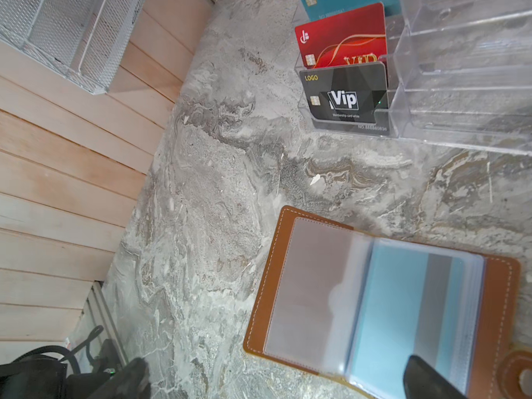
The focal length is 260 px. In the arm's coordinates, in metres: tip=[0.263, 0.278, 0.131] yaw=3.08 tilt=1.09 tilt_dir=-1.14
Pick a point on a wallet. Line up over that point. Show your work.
Wallet: at (323, 296)
Going straight down, the gripper lands at: (384, 360)
Offset right in the image ≈ -0.032 m
Offset up in the image ≈ 0.040 m
Image right, in the arm's axes = (cos(yaw), sin(yaw)) = (cos(3.08), sin(3.08)) = (-0.998, 0.062)
Image up, in the arm's axes = (-sin(yaw), cos(yaw)) = (-0.062, -0.998)
Move = offset right × image right + offset up × image up = -0.032 × (-0.998, 0.062) + 0.040 × (-0.062, -0.998) = (0.029, -0.042) m
Goal = tip + move = (0.263, 0.278) + (0.029, -0.042) = (0.292, 0.236) m
Distance to move = √(0.029² + (-0.042)²) = 0.051 m
Already lined up (within 0.02 m)? 0.051 ≥ 0.02, so no
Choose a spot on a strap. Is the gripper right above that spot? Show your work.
Strap: at (523, 381)
Going straight down, the gripper lands at: (384, 360)
Offset right in the image ≈ 0.066 m
Offset up in the image ≈ -0.005 m
Image right, in the arm's axes = (cos(yaw), sin(yaw)) = (cos(3.08), sin(3.08)) = (-0.998, 0.062)
Image up, in the arm's axes = (-sin(yaw), cos(yaw)) = (-0.062, -0.998)
Move = offset right × image right + offset up × image up = 0.066 × (-0.998, 0.062) + (-0.005) × (-0.062, -0.998) = (-0.066, 0.009) m
Goal = tip + move = (0.263, 0.278) + (-0.066, 0.009) = (0.197, 0.287) m
Distance to move = √((-0.066)² + 0.009²) = 0.067 m
Lined up (within 0.02 m)? 0.067 ≥ 0.02, so no
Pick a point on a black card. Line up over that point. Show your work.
Black card: at (344, 96)
Going straight down, the gripper lands at: (384, 360)
Offset right in the image ≈ 0.010 m (as if seen from straight overhead; perspective puts the point's pixel left of the landing spot)
Offset up in the image ≈ 0.193 m
Image right, in the arm's axes = (cos(yaw), sin(yaw)) = (cos(3.08), sin(3.08)) = (-0.998, 0.062)
Image up, in the arm's axes = (-sin(yaw), cos(yaw)) = (-0.062, -0.998)
Move = offset right × image right + offset up × image up = 0.010 × (-0.998, 0.062) + 0.193 × (-0.062, -0.998) = (-0.022, -0.192) m
Goal = tip + move = (0.263, 0.278) + (-0.022, -0.192) = (0.241, 0.086) m
Distance to move = √((-0.022)² + (-0.192)²) = 0.193 m
Already lined up (within 0.02 m)? 0.193 ≥ 0.02, so no
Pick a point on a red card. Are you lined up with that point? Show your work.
Red card: at (344, 33)
Going straight down, the gripper lands at: (384, 360)
Offset right in the image ≈ 0.030 m (as if seen from straight overhead; perspective puts the point's pixel left of the landing spot)
Offset up in the image ≈ 0.215 m
Image right, in the arm's axes = (cos(yaw), sin(yaw)) = (cos(3.08), sin(3.08)) = (-0.998, 0.062)
Image up, in the arm's axes = (-sin(yaw), cos(yaw)) = (-0.062, -0.998)
Move = offset right × image right + offset up × image up = 0.030 × (-0.998, 0.062) + 0.215 × (-0.062, -0.998) = (-0.043, -0.213) m
Goal = tip + move = (0.263, 0.278) + (-0.043, -0.213) = (0.220, 0.065) m
Distance to move = √((-0.043)² + (-0.213)²) = 0.217 m
Lined up (within 0.02 m)? 0.217 ≥ 0.02, so no
